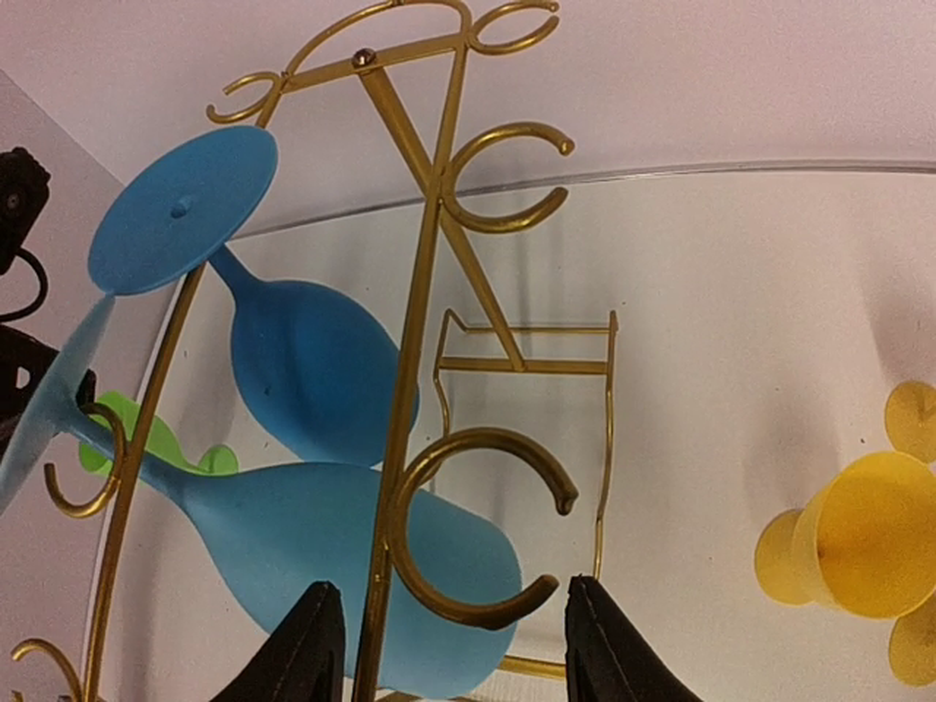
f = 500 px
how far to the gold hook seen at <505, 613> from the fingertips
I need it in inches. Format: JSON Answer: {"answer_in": 0.5}
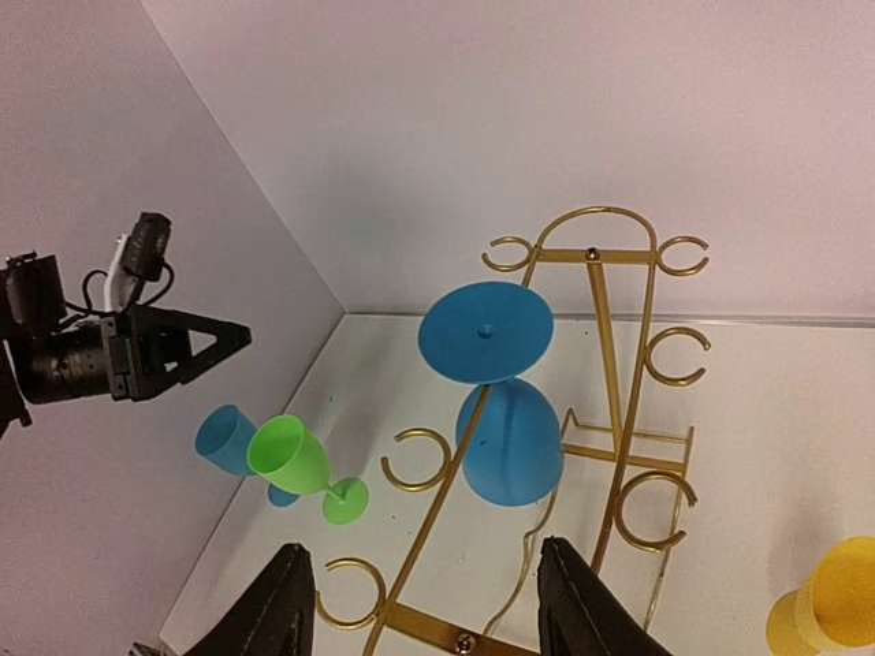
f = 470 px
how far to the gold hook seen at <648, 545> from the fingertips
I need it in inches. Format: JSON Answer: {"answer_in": 17.1}
